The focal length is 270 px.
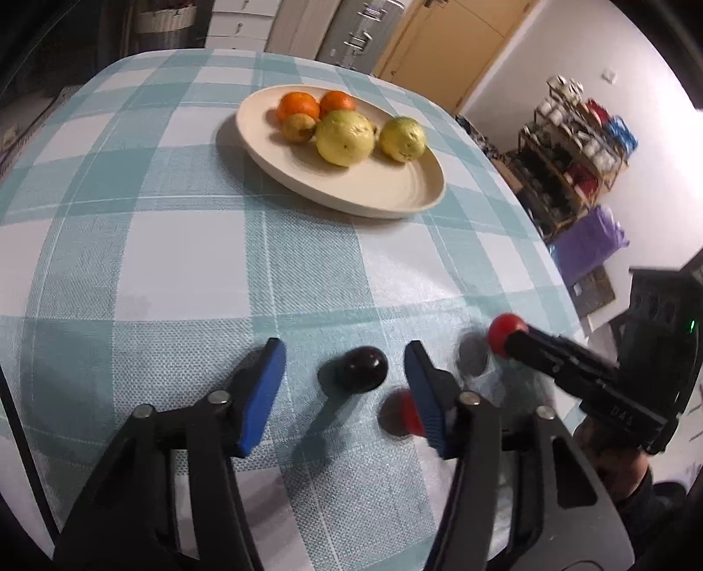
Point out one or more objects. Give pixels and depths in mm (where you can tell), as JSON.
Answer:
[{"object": "dark plum", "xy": [363, 376], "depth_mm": 150}, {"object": "cream plate", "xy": [394, 192], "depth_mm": 285}, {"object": "shoe rack", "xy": [575, 149]}, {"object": "checked tablecloth", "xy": [175, 264], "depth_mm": 159}, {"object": "small red tomato", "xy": [406, 411], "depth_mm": 156}]

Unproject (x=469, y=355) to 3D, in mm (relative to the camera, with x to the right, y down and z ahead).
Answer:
(112, 71, 217)

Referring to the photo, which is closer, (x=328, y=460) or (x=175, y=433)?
(x=175, y=433)

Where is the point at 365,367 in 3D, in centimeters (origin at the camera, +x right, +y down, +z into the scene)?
(1.2, 5.3, 15.0)

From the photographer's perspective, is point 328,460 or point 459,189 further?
point 459,189

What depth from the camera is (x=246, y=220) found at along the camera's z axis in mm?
199

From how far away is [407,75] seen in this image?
87.14 inches

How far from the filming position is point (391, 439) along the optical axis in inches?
6.12

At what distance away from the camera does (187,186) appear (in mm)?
193

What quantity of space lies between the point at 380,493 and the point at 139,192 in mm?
291

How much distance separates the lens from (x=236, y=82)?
31.3 centimetres

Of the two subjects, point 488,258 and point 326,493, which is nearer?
point 326,493

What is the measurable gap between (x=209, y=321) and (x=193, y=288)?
0.026 m

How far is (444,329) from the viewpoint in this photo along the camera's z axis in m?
0.220

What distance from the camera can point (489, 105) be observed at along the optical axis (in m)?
2.301

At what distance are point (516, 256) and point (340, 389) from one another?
33.6 centimetres

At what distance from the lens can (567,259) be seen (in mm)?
1435

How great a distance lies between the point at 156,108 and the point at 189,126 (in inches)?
3.10
